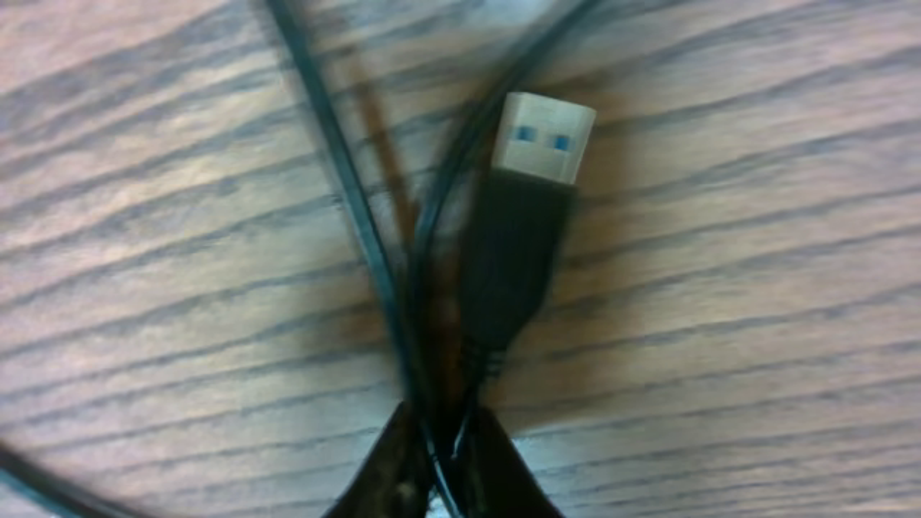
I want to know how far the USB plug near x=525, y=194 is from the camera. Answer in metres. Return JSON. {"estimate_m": 0.077}
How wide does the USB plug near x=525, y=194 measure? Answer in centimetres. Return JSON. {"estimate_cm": 1.6}
